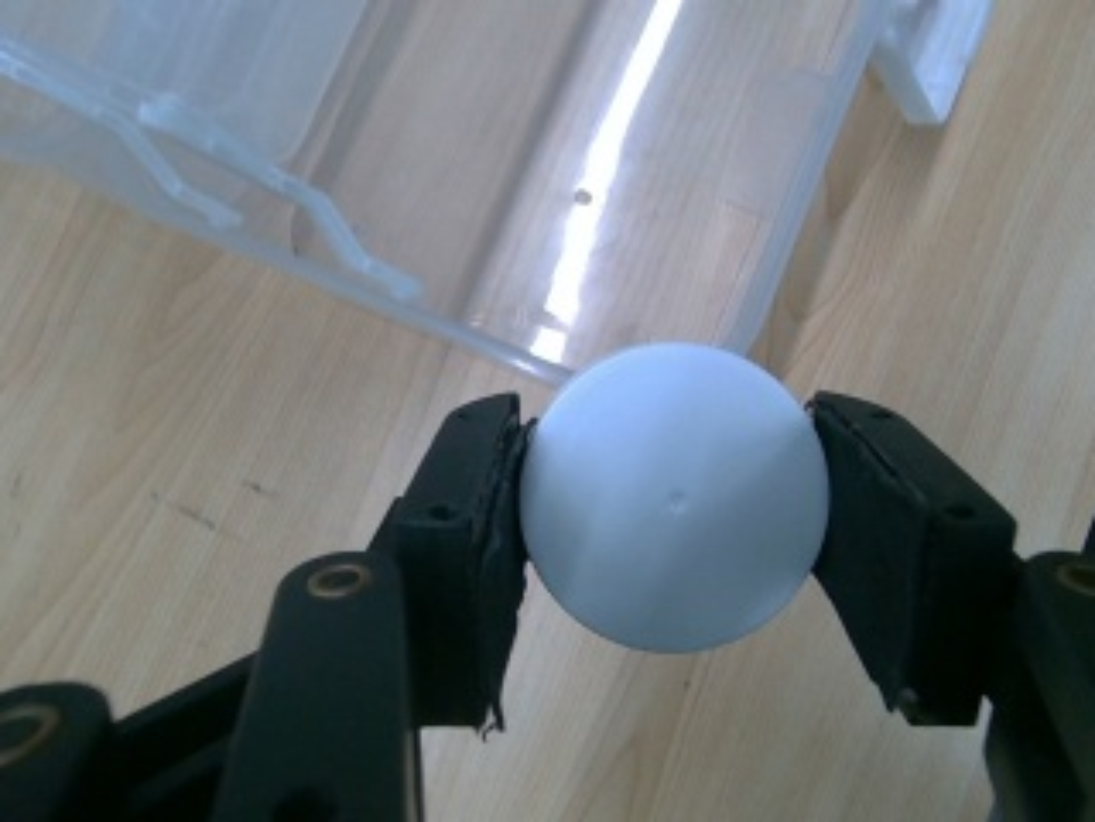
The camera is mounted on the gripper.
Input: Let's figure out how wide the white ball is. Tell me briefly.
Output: The white ball is roughly 3.7 cm across.
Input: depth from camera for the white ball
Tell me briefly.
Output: The z-distance from the camera to the white ball is 8.8 cm.
